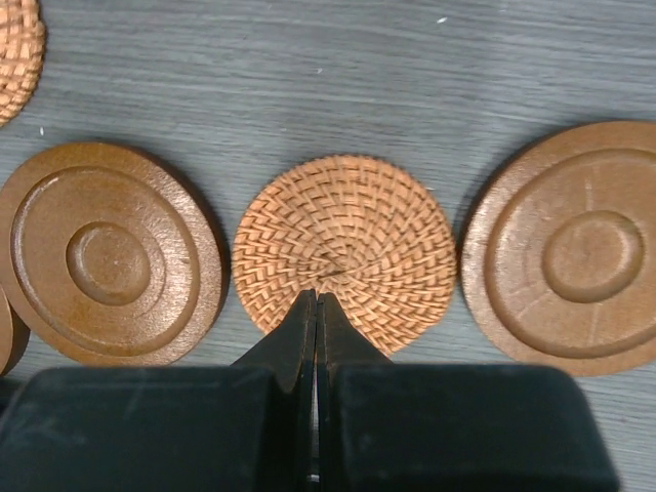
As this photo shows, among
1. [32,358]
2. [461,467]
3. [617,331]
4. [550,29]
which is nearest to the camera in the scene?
[461,467]

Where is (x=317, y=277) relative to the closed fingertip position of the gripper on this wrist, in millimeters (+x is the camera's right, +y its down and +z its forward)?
(0, -6, 31)

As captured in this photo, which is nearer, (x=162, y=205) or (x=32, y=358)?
(x=162, y=205)

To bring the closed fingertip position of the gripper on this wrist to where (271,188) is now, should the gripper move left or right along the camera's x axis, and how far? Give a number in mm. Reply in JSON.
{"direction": "left", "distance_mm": 20}

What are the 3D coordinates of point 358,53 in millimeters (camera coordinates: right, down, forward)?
(14, -78, 158)

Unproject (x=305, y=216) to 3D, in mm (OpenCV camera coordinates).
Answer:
(-7, -15, 173)

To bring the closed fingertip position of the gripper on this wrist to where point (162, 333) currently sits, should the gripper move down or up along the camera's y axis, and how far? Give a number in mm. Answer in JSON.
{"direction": "down", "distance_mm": 21}

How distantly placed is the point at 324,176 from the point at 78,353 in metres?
0.147

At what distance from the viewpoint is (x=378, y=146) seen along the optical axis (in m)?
0.168

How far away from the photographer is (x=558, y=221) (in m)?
0.163

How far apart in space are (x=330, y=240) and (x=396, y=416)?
0.146 metres

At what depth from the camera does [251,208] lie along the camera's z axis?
17.5 centimetres

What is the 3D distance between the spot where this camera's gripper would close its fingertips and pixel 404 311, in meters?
0.052

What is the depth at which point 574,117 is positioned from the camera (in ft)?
0.521

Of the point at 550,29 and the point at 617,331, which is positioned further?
the point at 617,331

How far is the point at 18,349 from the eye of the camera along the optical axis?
0.204m

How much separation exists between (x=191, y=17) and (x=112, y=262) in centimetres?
11.1

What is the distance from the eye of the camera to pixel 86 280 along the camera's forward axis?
189mm

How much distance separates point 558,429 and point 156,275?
17.8 centimetres

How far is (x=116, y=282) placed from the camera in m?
0.188

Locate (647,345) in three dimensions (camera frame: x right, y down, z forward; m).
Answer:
(0.141, 0.041, 0.173)

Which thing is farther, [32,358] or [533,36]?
[32,358]

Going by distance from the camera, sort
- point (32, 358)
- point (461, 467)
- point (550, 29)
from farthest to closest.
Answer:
point (32, 358) > point (550, 29) > point (461, 467)

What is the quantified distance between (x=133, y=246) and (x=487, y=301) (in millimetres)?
158

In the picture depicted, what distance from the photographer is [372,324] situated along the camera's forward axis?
0.611 feet

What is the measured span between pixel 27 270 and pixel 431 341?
7.60 inches

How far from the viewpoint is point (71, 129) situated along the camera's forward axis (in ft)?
0.576
